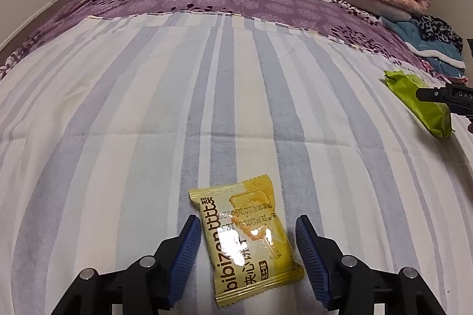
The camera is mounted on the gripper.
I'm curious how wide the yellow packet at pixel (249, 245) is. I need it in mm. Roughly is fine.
46 mm.

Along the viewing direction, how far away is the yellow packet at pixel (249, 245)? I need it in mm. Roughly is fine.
118 mm.

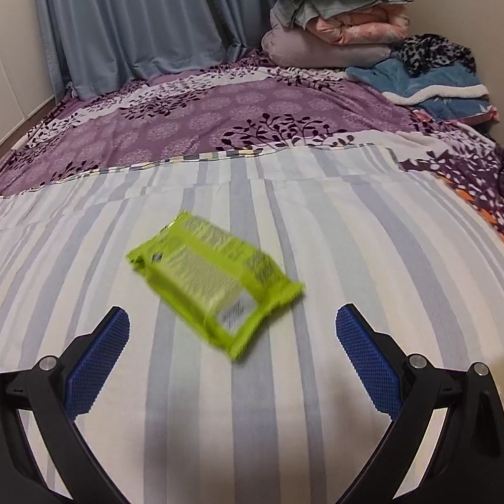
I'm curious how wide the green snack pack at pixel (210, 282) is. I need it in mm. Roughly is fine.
84 mm.

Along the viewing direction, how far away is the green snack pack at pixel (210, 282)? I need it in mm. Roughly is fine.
184 mm.

